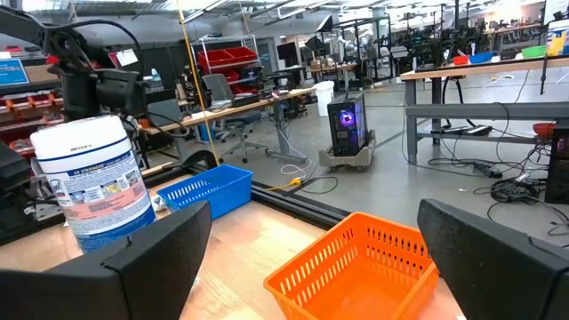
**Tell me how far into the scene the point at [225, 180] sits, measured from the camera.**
2.0 feet.

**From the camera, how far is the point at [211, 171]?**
2.0 feet.

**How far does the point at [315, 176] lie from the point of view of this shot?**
8.4 feet.

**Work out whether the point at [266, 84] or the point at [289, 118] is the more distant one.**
The point at [289, 118].

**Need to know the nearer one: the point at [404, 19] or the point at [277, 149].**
The point at [277, 149].

